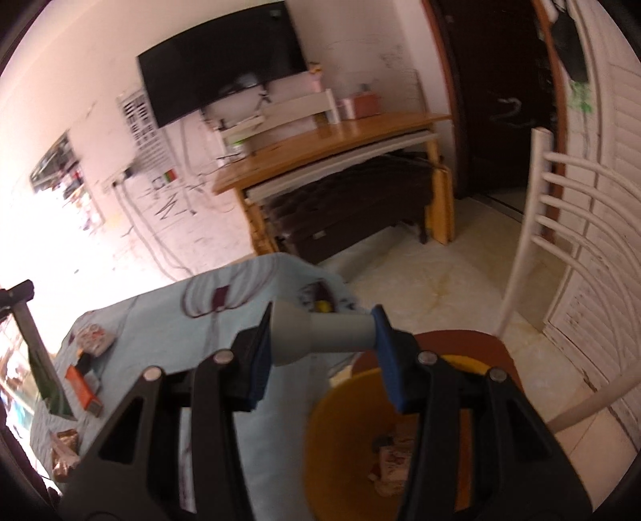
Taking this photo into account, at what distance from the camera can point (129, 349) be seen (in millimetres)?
233

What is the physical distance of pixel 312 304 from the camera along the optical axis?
0.375m

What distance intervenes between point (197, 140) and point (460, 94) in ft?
5.740

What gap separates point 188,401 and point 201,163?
60.80 inches

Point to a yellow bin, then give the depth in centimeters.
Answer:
[341,425], 27.2 centimeters

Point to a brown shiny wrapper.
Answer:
[64, 453]

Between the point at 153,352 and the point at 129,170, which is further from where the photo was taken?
the point at 129,170

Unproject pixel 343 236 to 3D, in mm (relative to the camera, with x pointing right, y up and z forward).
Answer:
(85, 72, 1090)

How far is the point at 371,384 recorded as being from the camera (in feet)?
0.880

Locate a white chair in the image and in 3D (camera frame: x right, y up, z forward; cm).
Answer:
(533,225), at (34.1, 4.5, 29.4)

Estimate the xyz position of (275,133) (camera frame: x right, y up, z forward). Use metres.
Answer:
(-0.304, 0.729, 1.372)

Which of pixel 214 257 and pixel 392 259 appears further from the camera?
pixel 214 257

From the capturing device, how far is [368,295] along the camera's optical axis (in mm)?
1208

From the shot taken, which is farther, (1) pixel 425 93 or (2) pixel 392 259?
(1) pixel 425 93

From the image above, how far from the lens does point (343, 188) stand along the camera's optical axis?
1149 millimetres

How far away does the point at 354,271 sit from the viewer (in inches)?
54.29

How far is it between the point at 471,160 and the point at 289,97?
1377 mm

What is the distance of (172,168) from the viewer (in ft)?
4.127

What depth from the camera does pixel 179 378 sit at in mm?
68

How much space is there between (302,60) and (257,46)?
291 mm
